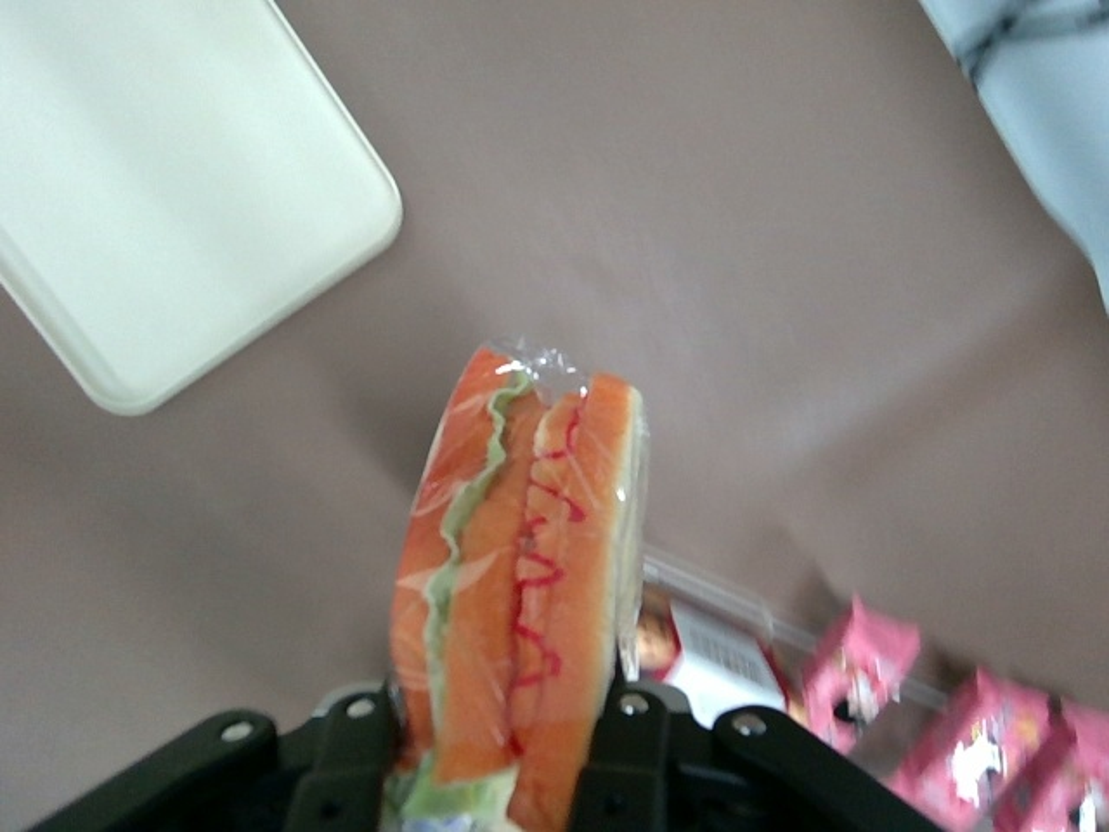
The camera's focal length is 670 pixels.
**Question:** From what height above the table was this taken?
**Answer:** about 0.484 m

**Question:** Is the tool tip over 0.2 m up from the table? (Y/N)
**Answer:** Y

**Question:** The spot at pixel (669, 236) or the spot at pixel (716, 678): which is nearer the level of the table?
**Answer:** the spot at pixel (669, 236)

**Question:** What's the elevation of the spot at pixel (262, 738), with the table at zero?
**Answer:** about 0.387 m

